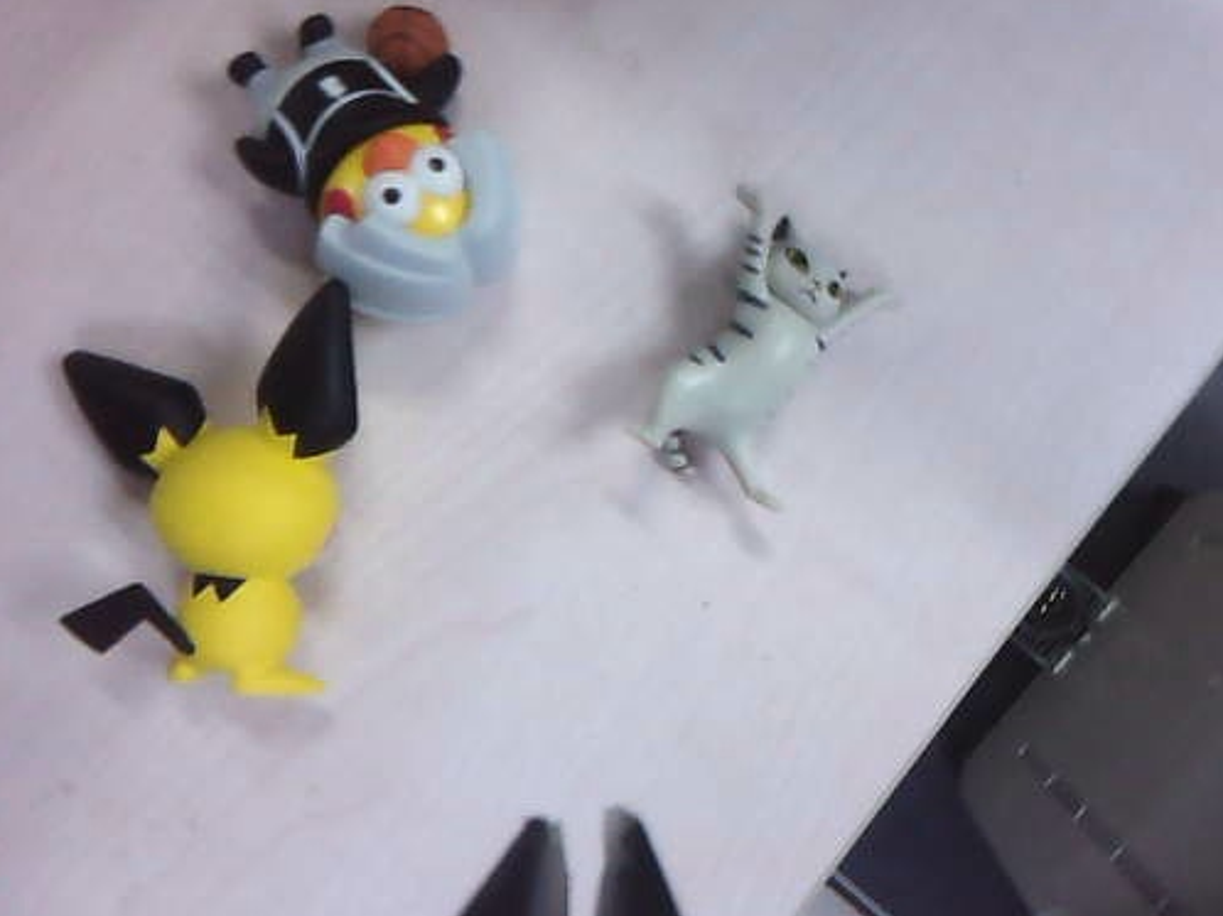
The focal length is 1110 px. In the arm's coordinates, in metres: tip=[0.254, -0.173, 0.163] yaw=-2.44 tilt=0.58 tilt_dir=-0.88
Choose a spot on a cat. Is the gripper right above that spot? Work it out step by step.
Cat: pixel (730, 386)
Where the gripper would land: (644, 639)
Gap right in the image ≈ 0.015 m
Gap up in the image ≈ 0.052 m
Image right, in the arm's axes = (cos(yaw), sin(yaw)) = (cos(-2.44), sin(-2.44)) = (-0.764, -0.645)
Image up, in the arm's axes = (-sin(yaw), cos(yaw)) = (0.645, -0.764)
Move = gap right * image right + gap up * image up = 0.015 * (-0.764, -0.645) + 0.052 * (0.645, -0.764) = (0.022, -0.049) m
Target = tip + move = (0.254, -0.173) + (0.022, -0.049) = (0.276, -0.222) m
Distance to move = sqrt(0.022^2 + (-0.049)^2) = 0.054 m
Lined up (within 0.02 m)? 0.054 >= 0.02, so no
